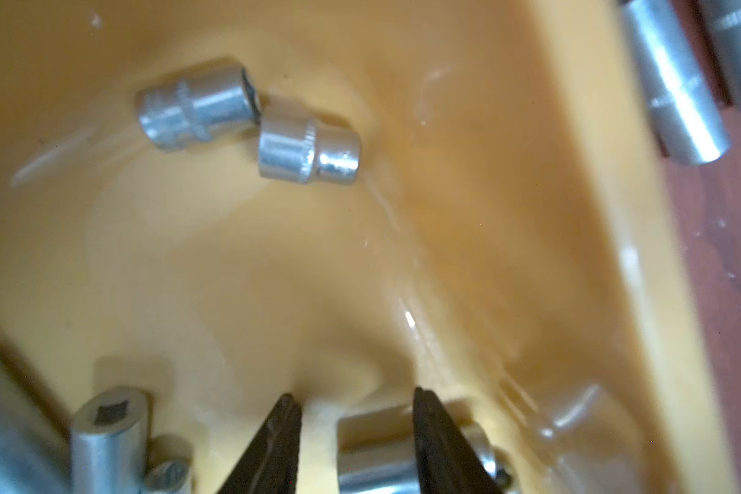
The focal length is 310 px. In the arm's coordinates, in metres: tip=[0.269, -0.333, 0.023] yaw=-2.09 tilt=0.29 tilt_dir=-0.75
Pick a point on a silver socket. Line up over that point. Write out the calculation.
Silver socket: at (684, 113)
Where the gripper would land: (361, 388)
Offset right in the picture ≈ 0.088 m
Offset up in the picture ≈ 0.078 m
Picture right, in the arm's axes = (cos(yaw), sin(yaw)) = (cos(-2.09), sin(-2.09)) = (-0.496, -0.868)
Picture up, in the arm's axes = (-sin(yaw), cos(yaw)) = (0.868, -0.496)
Move = offset right * picture right + offset up * picture up = 0.088 * (-0.496, -0.868) + 0.078 * (0.868, -0.496) = (0.024, -0.115) m
New position = tip + move = (0.269, -0.333) + (0.024, -0.115) = (0.293, -0.448) m
Distance to move = sqrt(0.024^2 + (-0.115)^2) = 0.117 m
Lined up before the move (within 0.02 m)? 0.117 >= 0.02, so no
